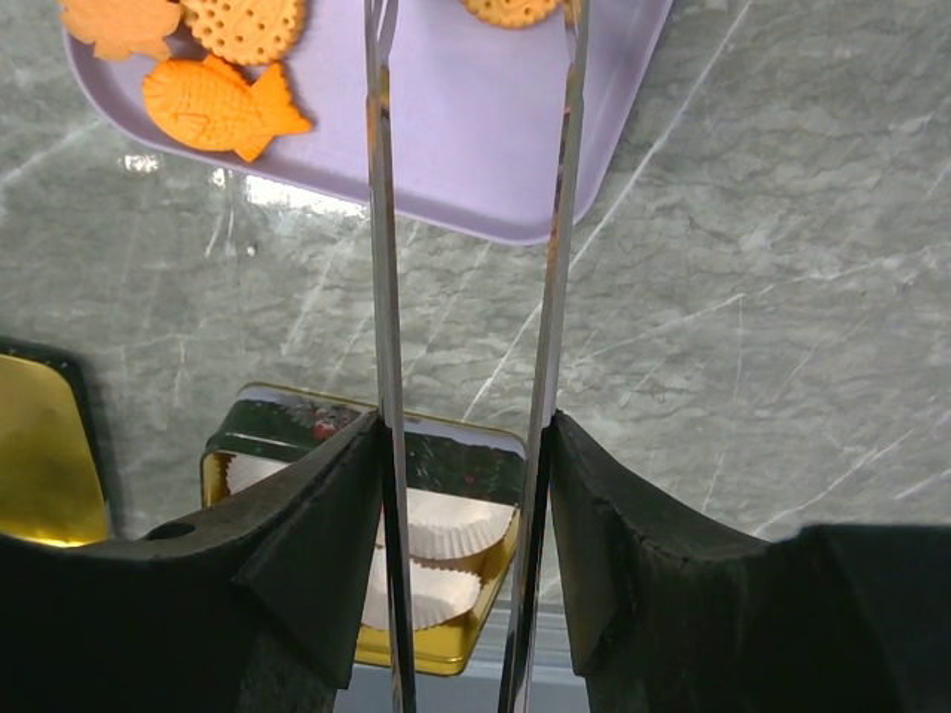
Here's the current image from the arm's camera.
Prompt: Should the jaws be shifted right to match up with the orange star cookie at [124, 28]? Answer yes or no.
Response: no

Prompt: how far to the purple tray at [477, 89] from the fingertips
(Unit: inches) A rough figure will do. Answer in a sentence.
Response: The purple tray at [477, 89] is located 6 in from the end effector's fingertips.

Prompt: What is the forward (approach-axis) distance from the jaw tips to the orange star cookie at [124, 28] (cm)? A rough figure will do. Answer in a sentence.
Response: Measured along the approach axis, the fingertips are short of the orange star cookie at [124, 28] by 15 cm.

